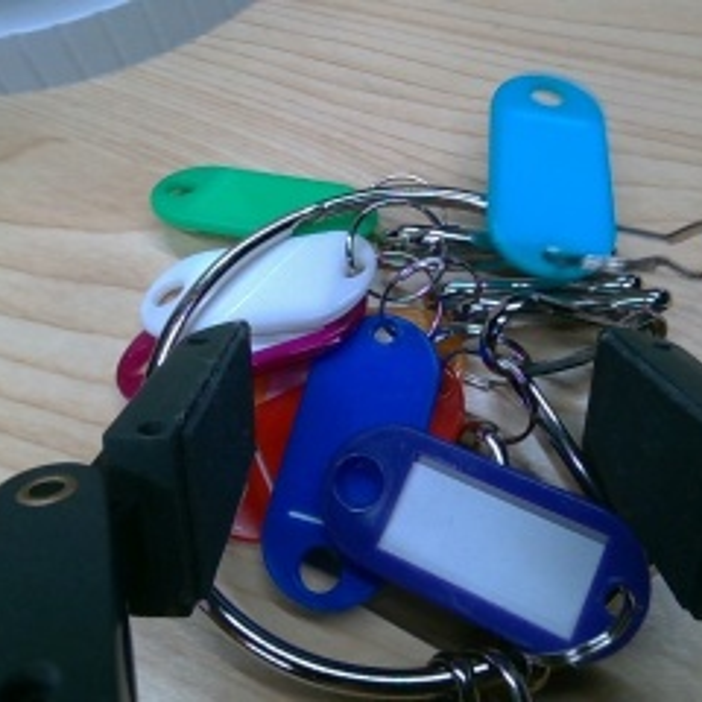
**Question:** I'm about to grab the blue tag at (x=487, y=539). How wide is it? Tell me briefly.
**Answer:** The span of the blue tag at (x=487, y=539) from edge to edge is 21 mm.

**Question:** How far is the blue tag at (x=487, y=539) from me, looking through this camera? Tell me briefly.
**Answer:** The blue tag at (x=487, y=539) sits 91 mm from the camera.

**Question:** Figure out the length of the blue tag at (x=487, y=539). Tell me briefly.
**Answer:** The real-world length of the blue tag at (x=487, y=539) comes to approximately 48 mm.

